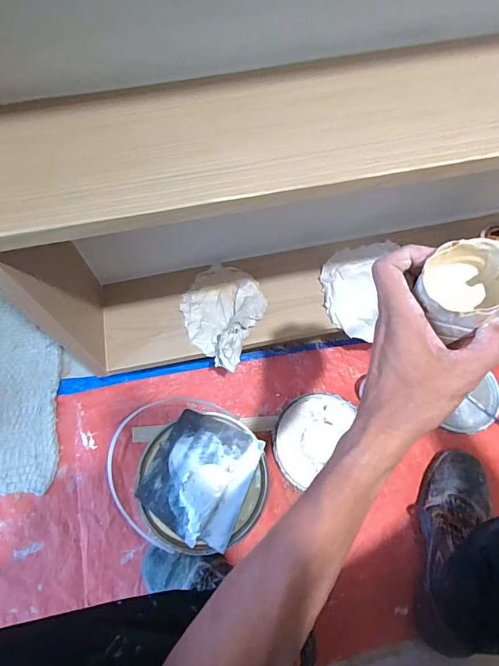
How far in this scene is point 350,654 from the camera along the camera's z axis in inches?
22.92

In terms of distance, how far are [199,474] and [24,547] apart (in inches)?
14.68

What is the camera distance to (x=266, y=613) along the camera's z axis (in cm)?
25.9

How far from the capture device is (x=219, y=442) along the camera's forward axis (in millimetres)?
504

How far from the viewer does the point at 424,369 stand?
10.95 inches

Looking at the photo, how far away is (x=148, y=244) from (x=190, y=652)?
55.7 cm

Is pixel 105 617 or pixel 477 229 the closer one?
pixel 105 617

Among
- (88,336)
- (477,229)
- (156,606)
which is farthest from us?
(477,229)

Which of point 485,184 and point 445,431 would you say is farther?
point 445,431

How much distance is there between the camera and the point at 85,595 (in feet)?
2.033

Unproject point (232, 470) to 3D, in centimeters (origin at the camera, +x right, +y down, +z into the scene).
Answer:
(-2.1, 16.7, 49.2)

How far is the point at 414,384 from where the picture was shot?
280mm

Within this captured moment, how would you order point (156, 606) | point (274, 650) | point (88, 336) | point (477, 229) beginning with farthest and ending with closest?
point (477, 229)
point (88, 336)
point (156, 606)
point (274, 650)

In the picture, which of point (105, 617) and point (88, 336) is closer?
point (105, 617)

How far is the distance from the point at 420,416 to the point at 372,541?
0.461m

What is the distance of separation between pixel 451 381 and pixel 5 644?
418mm

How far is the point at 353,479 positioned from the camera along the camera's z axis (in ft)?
0.920

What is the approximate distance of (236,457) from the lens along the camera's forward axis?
1.640ft

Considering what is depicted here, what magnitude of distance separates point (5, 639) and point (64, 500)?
0.342 m

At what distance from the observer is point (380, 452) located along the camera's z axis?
284 millimetres

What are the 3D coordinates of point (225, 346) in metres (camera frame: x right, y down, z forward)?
(-0.036, 0.021, 0.611)

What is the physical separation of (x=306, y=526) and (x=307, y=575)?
0.031 m

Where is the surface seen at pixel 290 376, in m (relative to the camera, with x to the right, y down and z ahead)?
(0.076, 0.079, 0.741)
